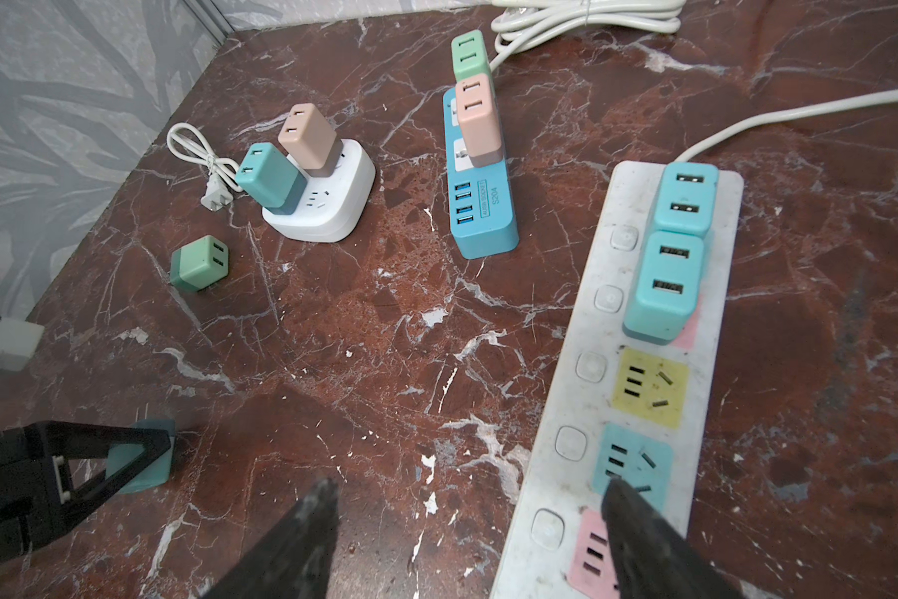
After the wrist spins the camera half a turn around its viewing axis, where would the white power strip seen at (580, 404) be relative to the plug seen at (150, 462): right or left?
left
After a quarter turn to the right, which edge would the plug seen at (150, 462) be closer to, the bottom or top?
top
